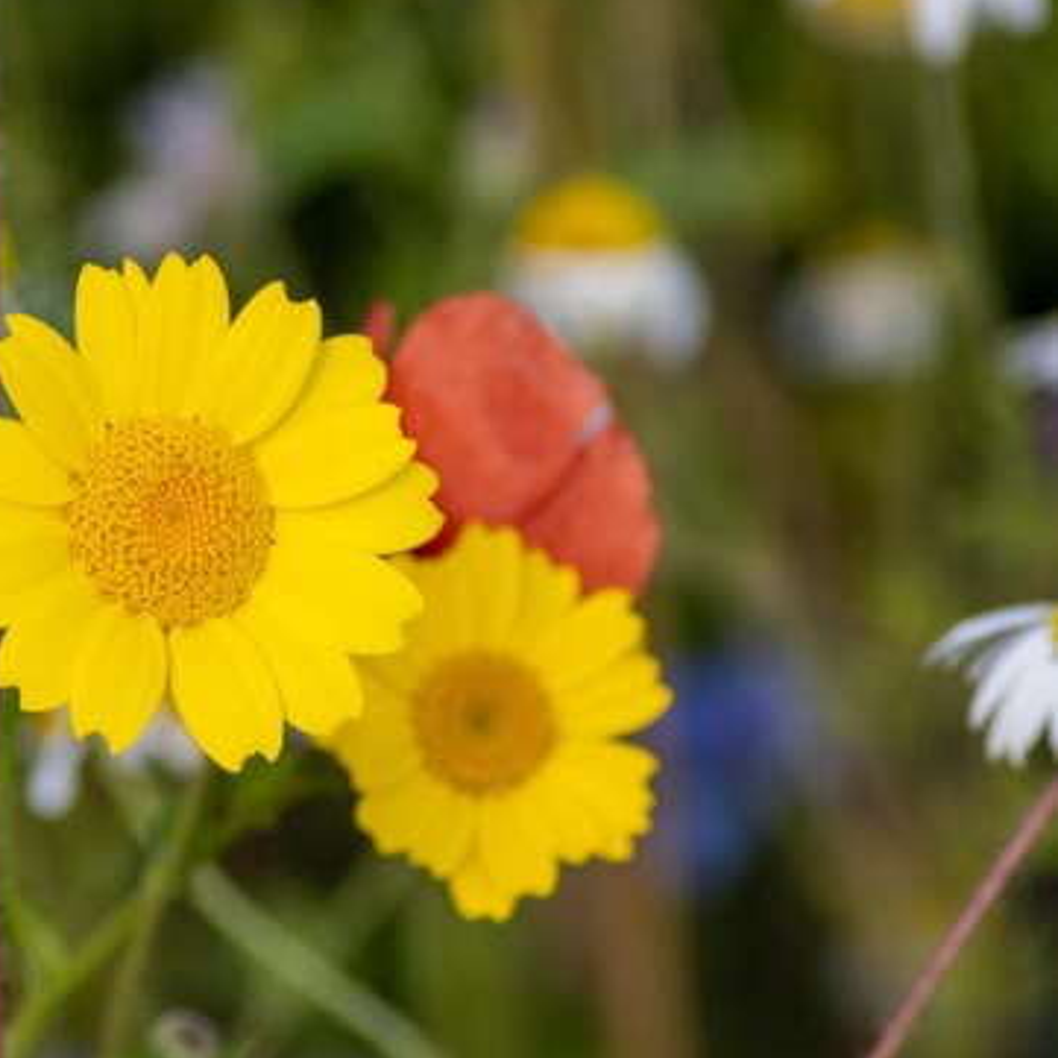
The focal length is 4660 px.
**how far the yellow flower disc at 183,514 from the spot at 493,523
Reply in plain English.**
About 4.5 cm, straight-line.

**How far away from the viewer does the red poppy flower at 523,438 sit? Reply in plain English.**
Roughly 41.0 cm from the viewpoint.

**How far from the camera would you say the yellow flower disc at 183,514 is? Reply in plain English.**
Roughly 37.6 cm from the viewpoint.

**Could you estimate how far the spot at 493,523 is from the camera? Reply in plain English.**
Roughly 41.2 cm.

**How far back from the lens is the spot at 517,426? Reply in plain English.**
About 41.0 cm from the camera.

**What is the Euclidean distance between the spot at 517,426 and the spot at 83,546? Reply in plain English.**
It comes to 5.2 cm.

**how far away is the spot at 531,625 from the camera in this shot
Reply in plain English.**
It's about 40.6 cm away.

